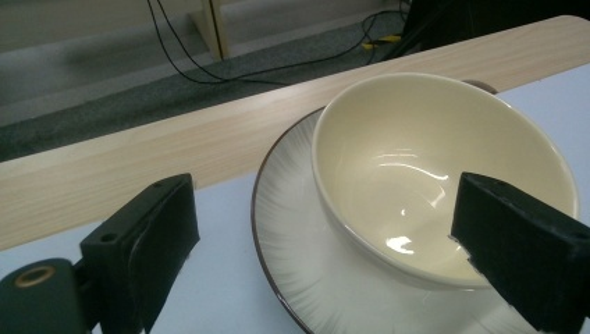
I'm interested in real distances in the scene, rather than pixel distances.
The direct distance between pixel (411, 102) and pixel (287, 220) works out to 10 centimeters.
Between pixel (166, 212) and pixel (187, 80), the one that lies farther from the camera is pixel (187, 80).
From pixel (352, 22) to pixel (166, 212) it is 157 centimeters.
The camera sees pixel (287, 220) at a depth of 19 centimeters.
Comparing how far pixel (105, 292) and pixel (299, 191) are from the camera, the farther is pixel (299, 191).
Pixel (352, 22) lies at roughly 145 centimeters from the camera.
Pixel (411, 102) appears at a camera distance of 18 centimeters.
